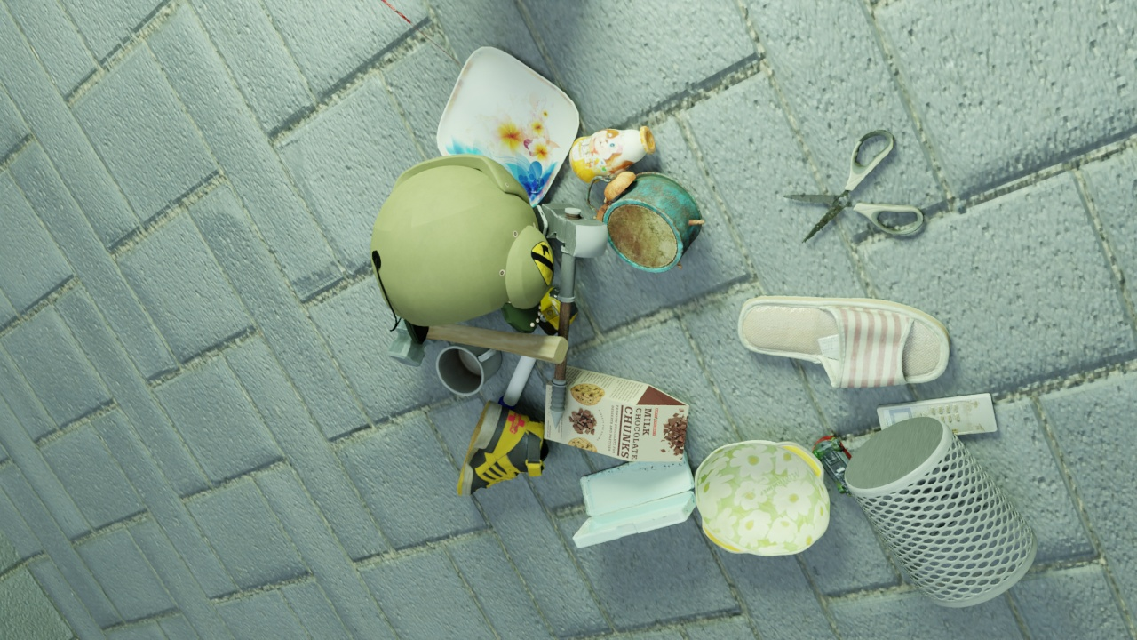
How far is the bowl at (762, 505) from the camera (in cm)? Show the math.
Edges: (695, 497), (829, 497)
Real size across the view ~ 19.2 cm
Apparent size = 829 - 695 = 134 px
Focal length ~ 820 px
Distance from the camera = focal length * real size / apparent size = 820 * 19.2 / 134 = 117.5 cm
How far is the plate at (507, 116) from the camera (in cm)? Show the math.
Edges: (452, 91), (568, 155)
Real size across the view ~ 18.4 cm
Apparent size = sqrt((568 - 452)**2 + (155 - 91)**2) = 132 px
Distance from the camera = focal length * real size / apparent size = 820 * 18.4 / 132 = 114.3 cm
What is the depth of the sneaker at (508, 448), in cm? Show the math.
Edges: (491, 401), (460, 495)
Real size across the view ~ 16.1 cm
Apparent size = sqrt((491 - 460)**2 + (495 - 401)**2) = 99 px
Distance from the camera = focal length * real size / apparent size = 820 * 16.1 / 99 = 133.4 cm
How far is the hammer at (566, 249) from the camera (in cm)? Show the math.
Edges: (544, 203), (558, 425)
Real size across the view ~ 30.9 cm
Apparent size = sqrt((558 - 544)**2 + (425 - 203)**2) = 222 px
Distance from the camera = focal length * real size / apparent size = 820 * 30.9 / 222 = 114.1 cm
